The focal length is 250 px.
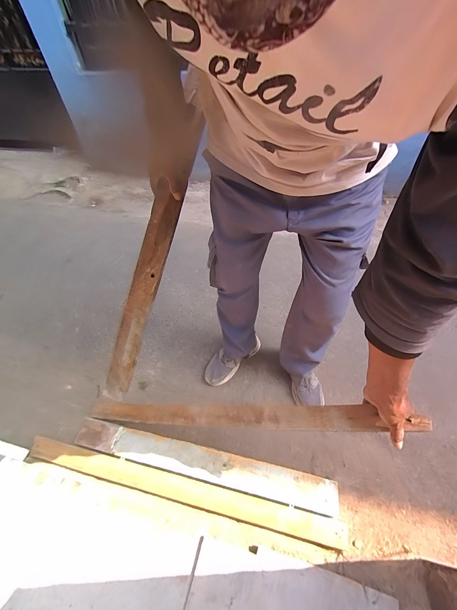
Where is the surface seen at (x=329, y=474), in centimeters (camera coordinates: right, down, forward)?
(34.1, 57.0, 85.3)

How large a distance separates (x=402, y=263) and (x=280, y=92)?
0.719 ft

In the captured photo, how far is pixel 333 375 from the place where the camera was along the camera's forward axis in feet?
3.410

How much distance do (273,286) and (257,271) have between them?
64.3 centimetres

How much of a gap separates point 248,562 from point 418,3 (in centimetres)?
104.8

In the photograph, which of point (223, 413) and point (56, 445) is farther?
point (56, 445)

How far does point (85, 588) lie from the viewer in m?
0.683

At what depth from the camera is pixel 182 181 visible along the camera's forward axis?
0.615m

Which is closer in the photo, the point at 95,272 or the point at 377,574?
the point at 377,574

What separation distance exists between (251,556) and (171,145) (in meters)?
1.089

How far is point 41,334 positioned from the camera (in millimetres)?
1214

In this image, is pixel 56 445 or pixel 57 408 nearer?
pixel 56 445

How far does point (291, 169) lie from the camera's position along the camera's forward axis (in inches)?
18.38

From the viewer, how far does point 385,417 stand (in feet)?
1.553

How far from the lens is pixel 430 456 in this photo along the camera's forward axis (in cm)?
86.9

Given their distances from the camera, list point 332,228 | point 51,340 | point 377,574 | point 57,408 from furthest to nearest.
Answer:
1. point 51,340
2. point 57,408
3. point 377,574
4. point 332,228

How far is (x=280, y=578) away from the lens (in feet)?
2.230

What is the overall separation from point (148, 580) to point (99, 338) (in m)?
0.857

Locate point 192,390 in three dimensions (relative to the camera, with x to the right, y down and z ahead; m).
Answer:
(-0.143, 0.338, 1.008)

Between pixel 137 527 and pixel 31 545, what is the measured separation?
1.013 feet

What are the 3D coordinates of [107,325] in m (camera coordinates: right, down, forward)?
(-0.580, 0.097, 1.216)

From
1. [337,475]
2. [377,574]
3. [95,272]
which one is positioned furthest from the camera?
[95,272]

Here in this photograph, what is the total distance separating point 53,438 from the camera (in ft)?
3.001
